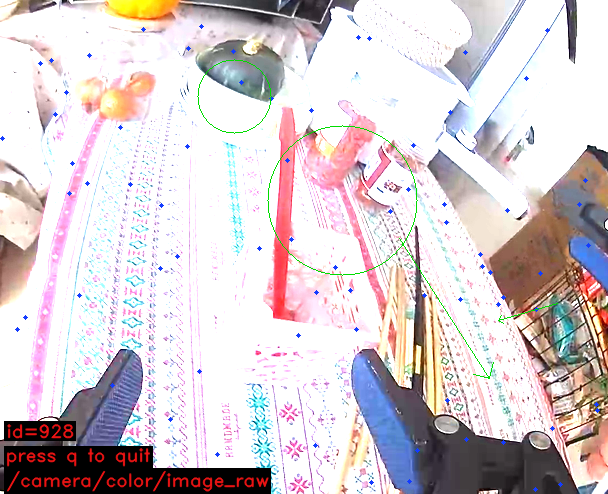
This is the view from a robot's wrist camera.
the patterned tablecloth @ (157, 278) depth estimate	26.1 centimeters
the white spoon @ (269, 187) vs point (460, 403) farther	Point (460, 403)
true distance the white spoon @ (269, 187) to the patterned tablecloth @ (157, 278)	13.0 centimeters
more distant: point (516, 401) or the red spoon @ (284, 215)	Point (516, 401)
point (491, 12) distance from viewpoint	49.4 centimeters
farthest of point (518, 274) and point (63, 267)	Point (518, 274)
